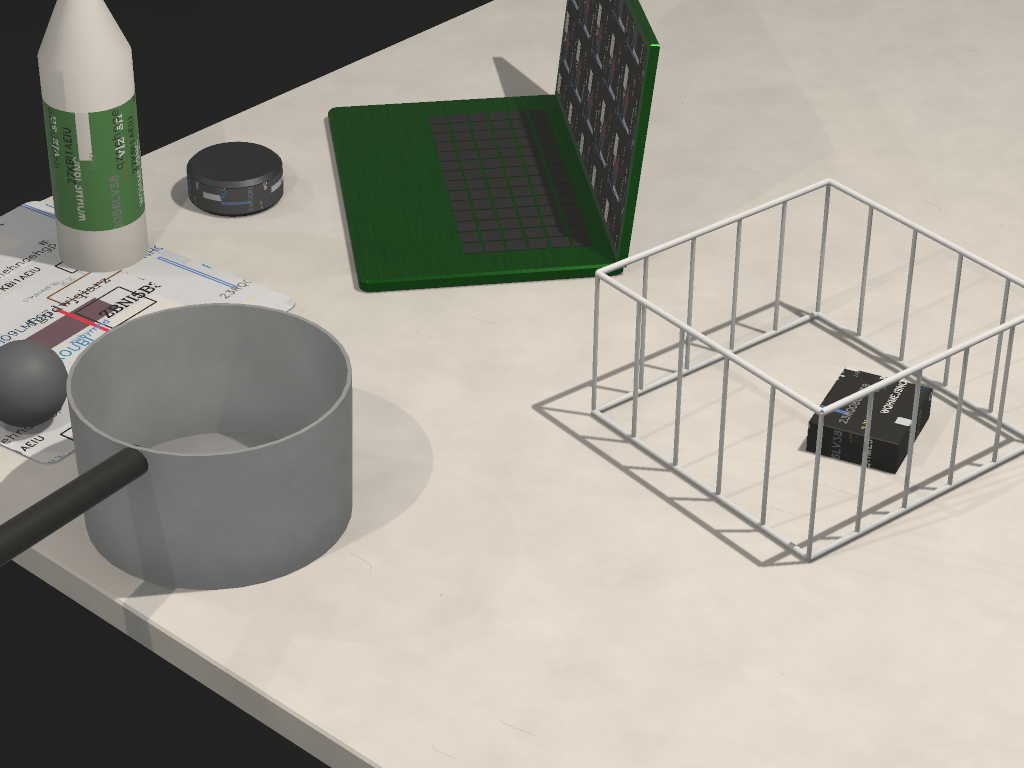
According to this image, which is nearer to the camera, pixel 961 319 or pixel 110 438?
pixel 110 438

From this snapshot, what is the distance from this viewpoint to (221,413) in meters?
1.825

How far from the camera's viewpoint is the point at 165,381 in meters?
1.797

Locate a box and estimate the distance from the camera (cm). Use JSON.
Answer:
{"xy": [884, 421], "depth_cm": 181.0}

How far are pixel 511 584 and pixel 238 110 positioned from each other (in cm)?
229.0

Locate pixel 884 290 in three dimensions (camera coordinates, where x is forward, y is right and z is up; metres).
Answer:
(2.027, 0.314, 0.079)

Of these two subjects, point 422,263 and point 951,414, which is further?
point 422,263

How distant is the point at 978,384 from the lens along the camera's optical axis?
1.905 meters

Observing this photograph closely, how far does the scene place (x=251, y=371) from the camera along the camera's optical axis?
180.4 cm

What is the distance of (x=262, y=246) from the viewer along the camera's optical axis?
2.084 metres

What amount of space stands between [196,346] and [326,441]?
0.592 ft

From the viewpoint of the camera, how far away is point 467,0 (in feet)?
13.862

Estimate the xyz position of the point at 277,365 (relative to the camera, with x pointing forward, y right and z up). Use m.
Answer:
(1.794, -0.175, 0.014)

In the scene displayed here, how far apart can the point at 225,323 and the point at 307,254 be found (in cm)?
29.8

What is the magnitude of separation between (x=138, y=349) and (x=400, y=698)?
0.361 meters

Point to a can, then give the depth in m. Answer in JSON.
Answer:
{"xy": [235, 179], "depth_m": 2.113}

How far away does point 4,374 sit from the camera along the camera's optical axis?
1.801 m

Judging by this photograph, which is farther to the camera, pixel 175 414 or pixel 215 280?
pixel 215 280

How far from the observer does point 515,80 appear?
236.5cm
